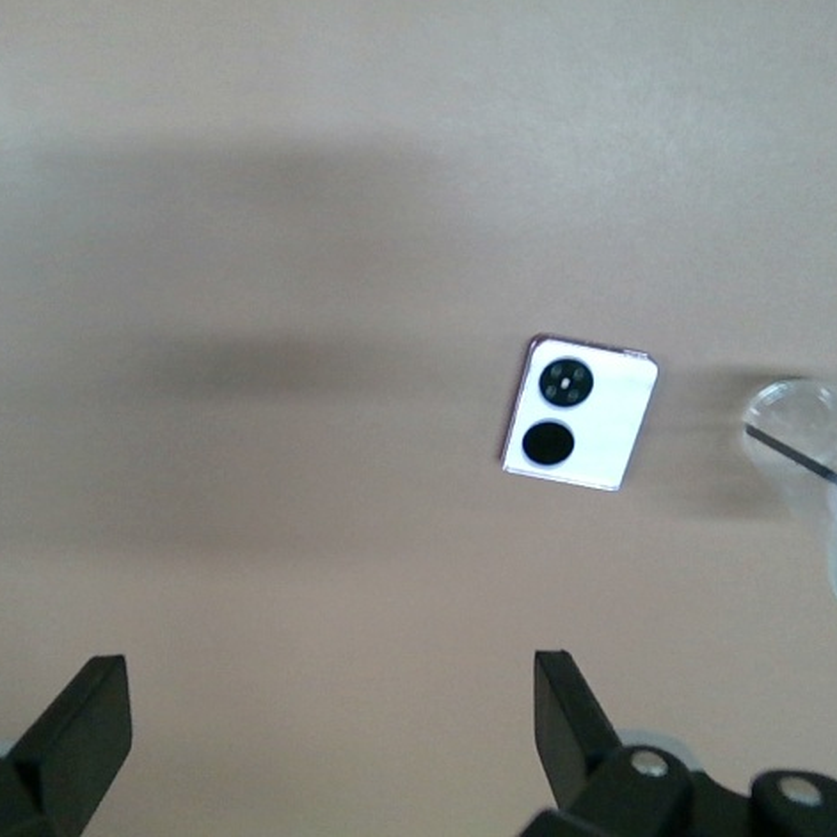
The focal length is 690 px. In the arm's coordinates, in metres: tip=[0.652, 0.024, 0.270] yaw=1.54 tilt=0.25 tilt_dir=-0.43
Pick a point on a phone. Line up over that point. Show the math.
Phone: at (583, 391)
Spot straight below the gripper: (398, 359)
Gap right in the picture ~ 0.112 m
Gap up in the picture ~ -0.018 m
Picture right, in the arm's axes = (cos(yaw), sin(yaw)) = (cos(1.54), sin(1.54)) = (0.031, 1.000)
Picture up, in the arm's axes = (-sin(yaw), cos(yaw)) = (-1.000, 0.031)
Move = gap right * picture right + gap up * picture up = 0.112 * (0.031, 1.000) + (-0.018) * (-1.000, 0.031) = (0.021, 0.111) m
Goal = tip + move = (0.652, 0.024) + (0.021, 0.111) = (0.673, 0.135) m
Length of the move = sqrt(0.021**2 + 0.111**2) = 0.113 m
Lined up already (within 0.02 m)? 0.113 >= 0.02, so no
